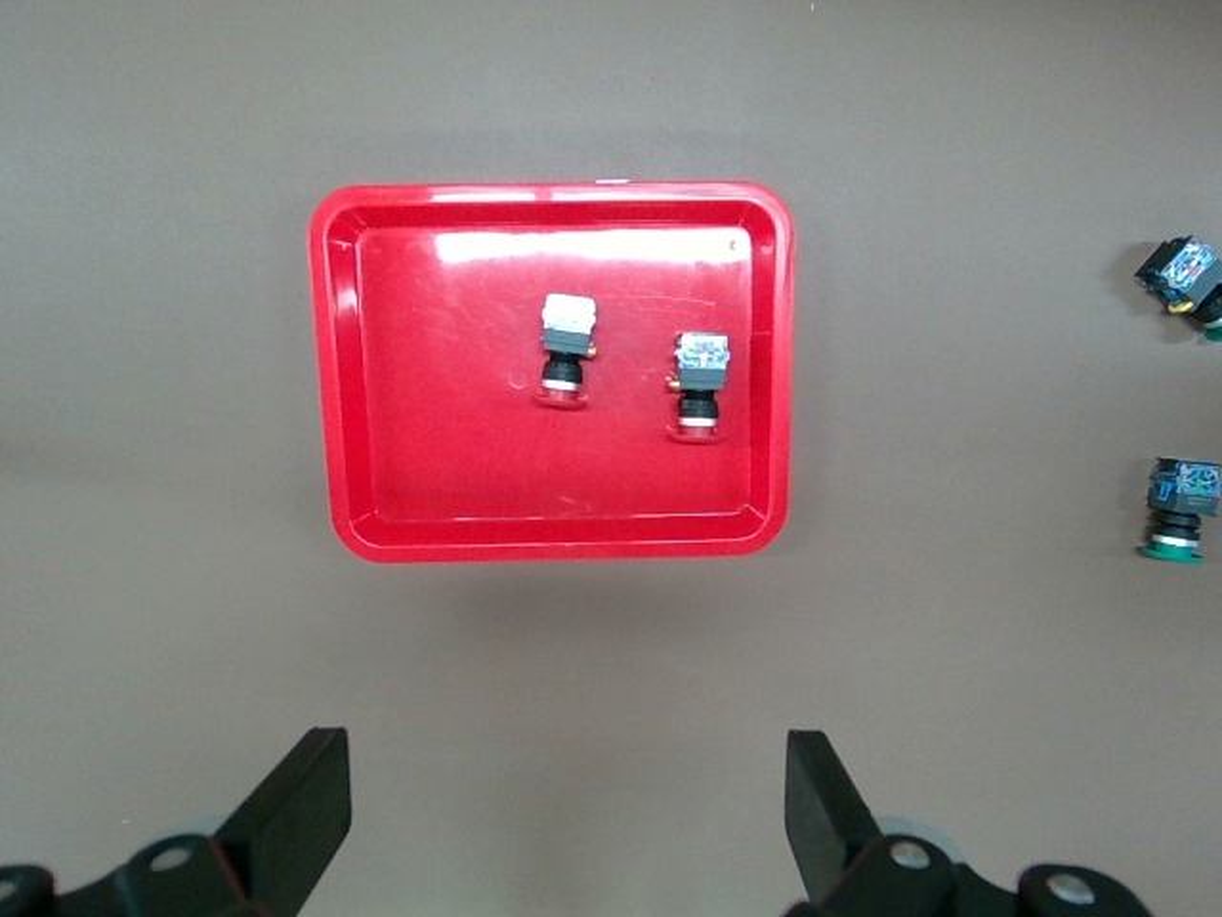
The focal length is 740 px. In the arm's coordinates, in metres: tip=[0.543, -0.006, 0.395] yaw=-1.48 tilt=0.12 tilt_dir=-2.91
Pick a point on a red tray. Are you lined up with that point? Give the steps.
Red tray: at (451, 467)
Where the gripper would land: (593, 439)
Gap right in the image ≈ -0.108 m
Gap up in the image ≈ -0.018 m
Image right, in the arm's axes = (cos(yaw), sin(yaw)) = (cos(-1.48), sin(-1.48)) = (0.091, -0.996)
Image up, in the arm's axes = (-sin(yaw), cos(yaw)) = (0.996, 0.091)
Move = gap right · image right + gap up · image up = -0.108 · (0.091, -0.996) + (-0.018) · (0.996, 0.091) = (-0.028, 0.106) m
Goal = tip + move = (0.543, -0.006) + (-0.028, 0.106) = (0.515, 0.100) m
Distance to move = √((-0.028)² + 0.106²) = 0.110 m
Lined up (within 0.02 m)? 0.110 ≥ 0.02, so no
